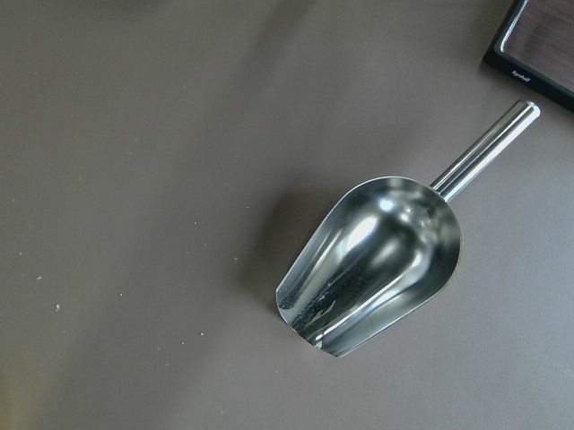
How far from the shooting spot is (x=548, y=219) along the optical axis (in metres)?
0.344

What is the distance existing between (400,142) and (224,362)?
22.7 cm

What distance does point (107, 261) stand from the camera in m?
0.325

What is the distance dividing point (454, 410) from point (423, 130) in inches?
8.94

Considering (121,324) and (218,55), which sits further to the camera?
(218,55)

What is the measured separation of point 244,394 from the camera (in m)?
0.320

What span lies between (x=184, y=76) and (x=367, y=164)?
16.8 cm

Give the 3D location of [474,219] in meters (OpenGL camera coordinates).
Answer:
(0.154, -0.005, -0.342)

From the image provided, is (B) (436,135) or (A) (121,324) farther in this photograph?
(B) (436,135)

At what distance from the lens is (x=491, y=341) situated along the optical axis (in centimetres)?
33.3

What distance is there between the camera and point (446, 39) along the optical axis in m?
0.356

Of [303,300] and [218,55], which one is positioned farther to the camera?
[218,55]

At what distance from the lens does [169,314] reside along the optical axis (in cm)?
32.4

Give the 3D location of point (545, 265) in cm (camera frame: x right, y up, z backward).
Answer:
(21.2, -4.3, -34.0)

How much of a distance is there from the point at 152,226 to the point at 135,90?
11.3cm

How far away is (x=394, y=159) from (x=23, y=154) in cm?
29.9

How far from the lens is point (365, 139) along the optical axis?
1.130 feet

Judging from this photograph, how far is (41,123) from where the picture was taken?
0.333 metres

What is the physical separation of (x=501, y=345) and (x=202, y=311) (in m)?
0.241

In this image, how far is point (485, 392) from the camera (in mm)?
328

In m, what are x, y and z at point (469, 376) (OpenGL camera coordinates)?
(0.144, -0.130, -0.329)
